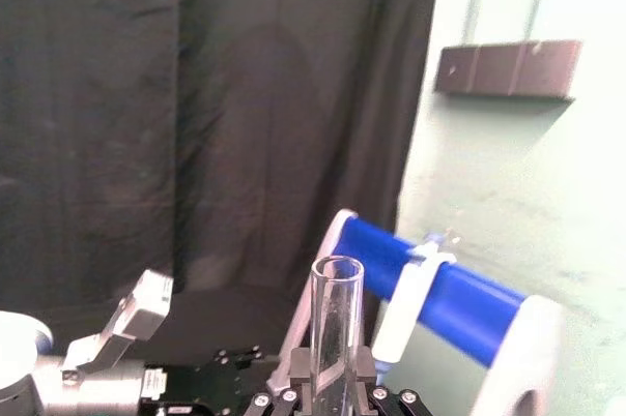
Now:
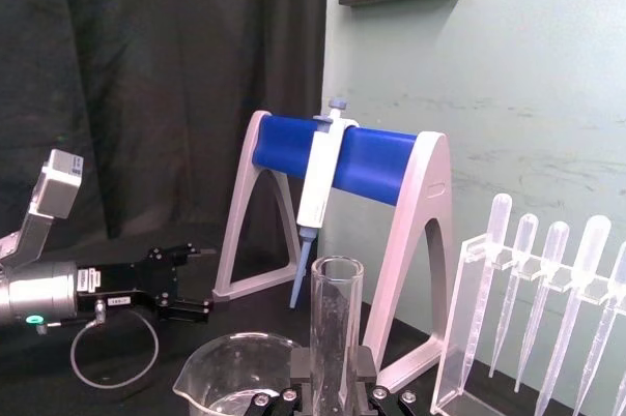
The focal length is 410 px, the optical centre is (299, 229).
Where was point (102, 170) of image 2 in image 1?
[178, 228]
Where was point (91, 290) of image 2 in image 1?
[155, 397]
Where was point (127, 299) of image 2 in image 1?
[188, 409]
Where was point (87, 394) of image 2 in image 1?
out of view
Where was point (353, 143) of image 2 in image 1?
[448, 281]
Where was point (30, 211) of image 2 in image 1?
[115, 331]
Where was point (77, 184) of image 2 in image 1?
[164, 313]
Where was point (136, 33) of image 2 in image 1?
[232, 105]
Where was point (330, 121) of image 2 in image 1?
[424, 257]
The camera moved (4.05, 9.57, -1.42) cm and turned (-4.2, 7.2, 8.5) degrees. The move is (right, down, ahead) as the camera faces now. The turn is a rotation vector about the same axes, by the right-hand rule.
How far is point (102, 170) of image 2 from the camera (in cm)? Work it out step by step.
In image 1: (178, 228)
Lens distortion: small
Corrected for the turn = (178, 228) rotated by (4.2, -7.2, -8.5) degrees = (118, 220)
Disparity in y = 220 - 170 = 50 px
Pixels from centre = 220 - 229 = -9 px
Depth = (focal length * move down - pixels from centre * move ahead) / disparity = (410 * 9.57 - (-9) * (-1.42)) / 50 = (3923.7 - 12.78) / 50 = 3910.92 / 50 = 78.2 cm
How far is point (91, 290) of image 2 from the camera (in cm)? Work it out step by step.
In image 1: (155, 397)
Lens distortion: small
Corrected for the turn = (155, 397) rotated by (4.2, -7.2, -8.5) degrees = (125, 394)
Disparity in y = 394 - 290 = 104 px
Pixels from centre = 394 - 229 = 165 px
Depth = (focal length * move down - pixels from centre * move ahead) / disparity = (410 * 9.57 - 165 * (-1.42)) / 104 = (3923.7 - (-234.3)) / 104 = 4158 / 104 = 40.0 cm
